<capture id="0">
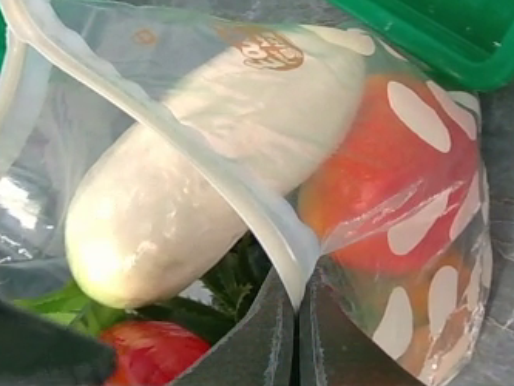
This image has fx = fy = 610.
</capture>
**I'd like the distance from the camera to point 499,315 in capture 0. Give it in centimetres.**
Point 499,315 in capture 0 sits 33.0 cm from the camera.

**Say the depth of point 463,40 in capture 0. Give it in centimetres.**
Looking through the camera, point 463,40 in capture 0 is about 32.7 cm away.

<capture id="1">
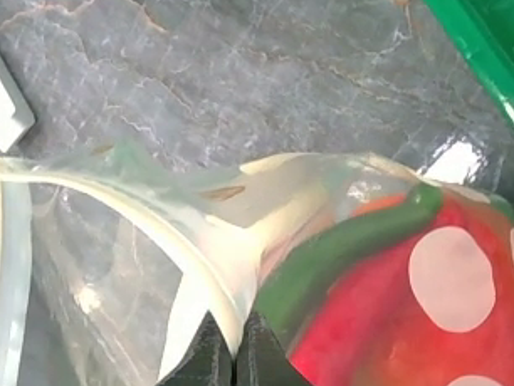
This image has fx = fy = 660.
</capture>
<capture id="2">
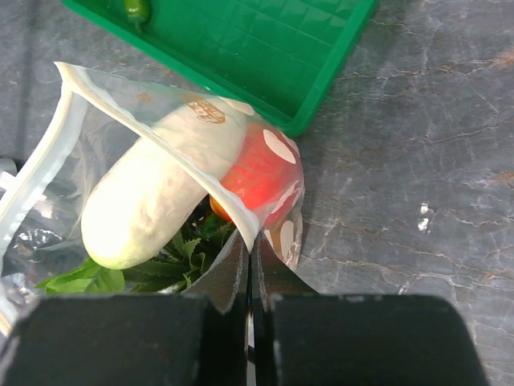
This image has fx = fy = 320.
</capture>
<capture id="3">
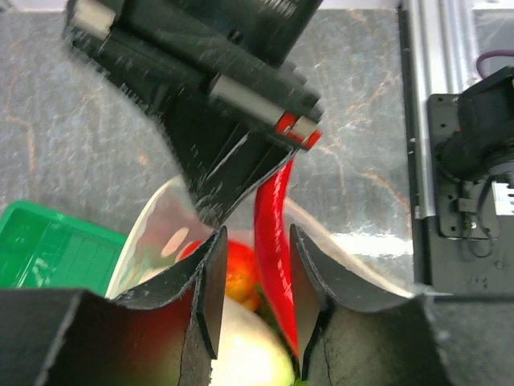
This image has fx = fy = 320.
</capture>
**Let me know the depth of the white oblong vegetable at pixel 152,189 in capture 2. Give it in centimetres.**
The range from the camera to the white oblong vegetable at pixel 152,189 in capture 2 is 16.6 cm.

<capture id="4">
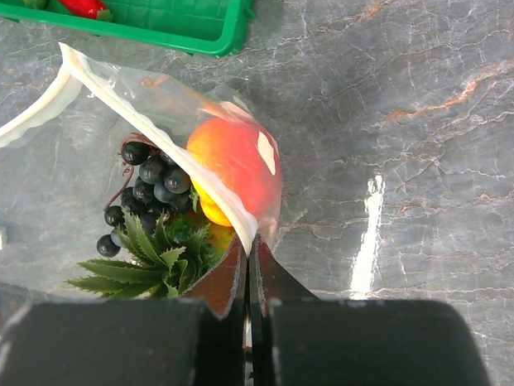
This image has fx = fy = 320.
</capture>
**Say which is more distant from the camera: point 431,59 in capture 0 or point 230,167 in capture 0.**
Of the two, point 431,59 in capture 0 and point 230,167 in capture 0, the farther is point 431,59 in capture 0.

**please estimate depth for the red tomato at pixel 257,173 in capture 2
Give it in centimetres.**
In camera coordinates, the red tomato at pixel 257,173 in capture 2 has a depth of 15.0 cm.

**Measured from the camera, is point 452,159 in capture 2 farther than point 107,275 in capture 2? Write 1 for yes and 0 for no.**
1

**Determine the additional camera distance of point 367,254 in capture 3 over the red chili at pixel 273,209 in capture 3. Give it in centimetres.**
The depth offset of point 367,254 in capture 3 relative to the red chili at pixel 273,209 in capture 3 is 21.5 cm.

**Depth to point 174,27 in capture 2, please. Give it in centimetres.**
Point 174,27 in capture 2 is at a depth of 39.5 cm.

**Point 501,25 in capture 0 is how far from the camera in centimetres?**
The estimated depth of point 501,25 in capture 0 from the camera is 31.7 cm.

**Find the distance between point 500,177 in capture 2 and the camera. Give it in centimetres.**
The camera depth at point 500,177 in capture 2 is 26.8 cm.

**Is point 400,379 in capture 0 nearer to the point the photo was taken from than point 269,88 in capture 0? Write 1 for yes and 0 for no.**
1

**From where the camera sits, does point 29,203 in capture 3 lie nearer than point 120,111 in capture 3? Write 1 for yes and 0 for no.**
1

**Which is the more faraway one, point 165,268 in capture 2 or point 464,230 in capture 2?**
Between point 165,268 in capture 2 and point 464,230 in capture 2, the object deeper in the scene is point 464,230 in capture 2.

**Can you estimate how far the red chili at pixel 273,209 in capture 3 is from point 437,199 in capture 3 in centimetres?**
Between point 437,199 in capture 3 and the red chili at pixel 273,209 in capture 3, the distance is 31.0 cm.

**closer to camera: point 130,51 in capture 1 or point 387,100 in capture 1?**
Of point 130,51 in capture 1 and point 387,100 in capture 1, the one in front from the camera's view is point 387,100 in capture 1.

